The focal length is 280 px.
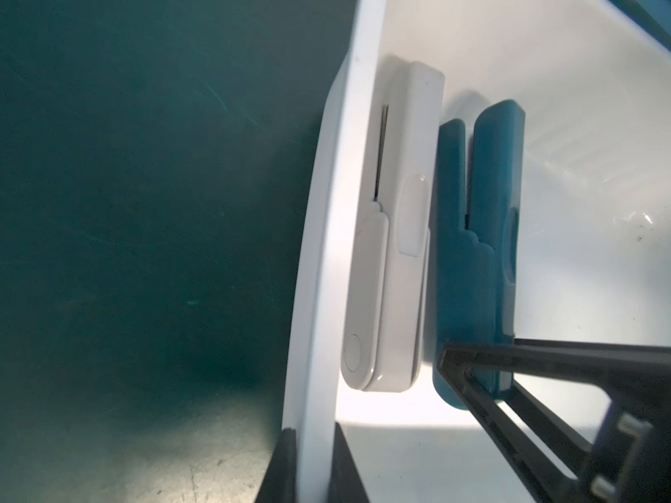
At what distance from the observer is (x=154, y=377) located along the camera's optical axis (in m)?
0.11

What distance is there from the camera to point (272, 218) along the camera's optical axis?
13.9 cm

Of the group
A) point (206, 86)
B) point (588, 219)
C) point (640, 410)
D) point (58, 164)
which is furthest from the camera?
point (588, 219)

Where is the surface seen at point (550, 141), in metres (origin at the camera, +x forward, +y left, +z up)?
(0.185, -0.129, 0.062)

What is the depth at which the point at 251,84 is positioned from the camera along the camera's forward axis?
0.14m

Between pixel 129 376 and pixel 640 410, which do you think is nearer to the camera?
pixel 640 410

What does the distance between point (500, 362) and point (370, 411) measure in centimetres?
7.4

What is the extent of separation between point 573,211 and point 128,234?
0.900 ft

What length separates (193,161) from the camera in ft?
0.41

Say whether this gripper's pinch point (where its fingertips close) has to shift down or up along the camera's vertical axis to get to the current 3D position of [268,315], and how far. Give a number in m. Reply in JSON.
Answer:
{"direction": "up", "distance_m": 0.022}

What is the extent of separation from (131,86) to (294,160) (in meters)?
0.08

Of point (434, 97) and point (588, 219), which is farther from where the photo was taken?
point (588, 219)

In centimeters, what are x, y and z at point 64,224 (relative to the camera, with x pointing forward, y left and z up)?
(10.3, 10.9, 1.0)

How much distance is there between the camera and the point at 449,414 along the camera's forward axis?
0.568 ft

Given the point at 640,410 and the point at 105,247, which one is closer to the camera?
the point at 640,410

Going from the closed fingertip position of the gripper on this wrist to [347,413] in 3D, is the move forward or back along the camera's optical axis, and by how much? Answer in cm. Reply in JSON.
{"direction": "forward", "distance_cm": 5.1}

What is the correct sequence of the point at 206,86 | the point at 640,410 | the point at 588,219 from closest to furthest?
the point at 640,410 < the point at 206,86 < the point at 588,219

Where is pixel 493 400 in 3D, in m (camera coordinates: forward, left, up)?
(0.115, -0.061, -0.055)

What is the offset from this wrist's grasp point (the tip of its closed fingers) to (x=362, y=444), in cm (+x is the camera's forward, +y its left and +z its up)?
(5.3, -2.2, -4.2)

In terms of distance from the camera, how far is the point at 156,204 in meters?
0.12

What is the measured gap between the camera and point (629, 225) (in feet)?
0.81

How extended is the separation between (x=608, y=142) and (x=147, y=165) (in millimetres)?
254

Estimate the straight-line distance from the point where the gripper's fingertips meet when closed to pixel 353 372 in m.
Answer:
0.03

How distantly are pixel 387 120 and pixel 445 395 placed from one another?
0.12 metres

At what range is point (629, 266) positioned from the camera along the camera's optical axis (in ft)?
0.81

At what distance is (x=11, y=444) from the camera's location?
0.09 metres

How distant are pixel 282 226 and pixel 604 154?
0.681 feet
